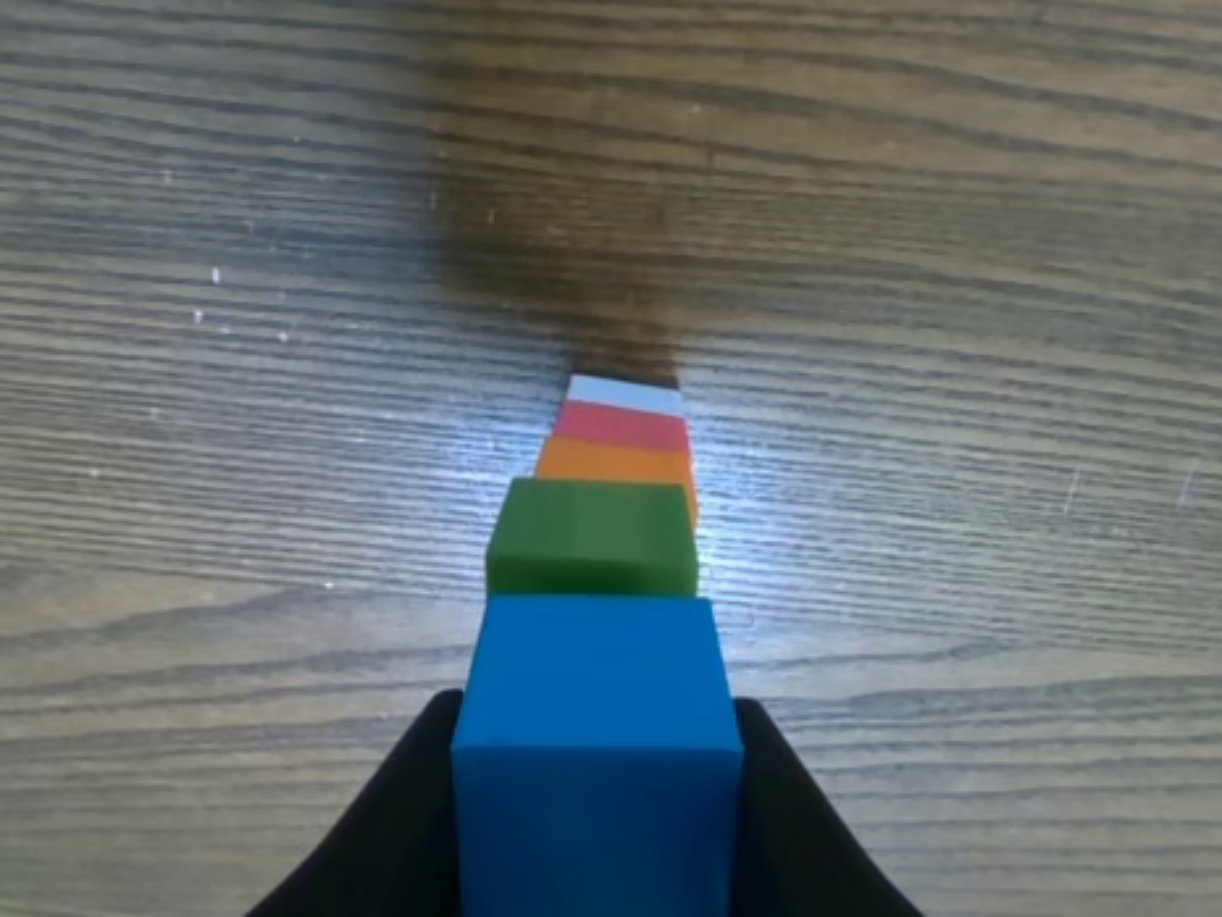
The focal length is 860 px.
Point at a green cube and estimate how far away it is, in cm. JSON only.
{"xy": [592, 537], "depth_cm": 11.1}
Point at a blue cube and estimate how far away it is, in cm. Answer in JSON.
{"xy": [597, 737], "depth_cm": 7.7}
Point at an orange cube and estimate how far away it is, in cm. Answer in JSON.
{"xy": [574, 458], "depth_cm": 15.0}
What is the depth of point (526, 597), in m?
0.10
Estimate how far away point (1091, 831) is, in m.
0.24
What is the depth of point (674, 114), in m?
0.18
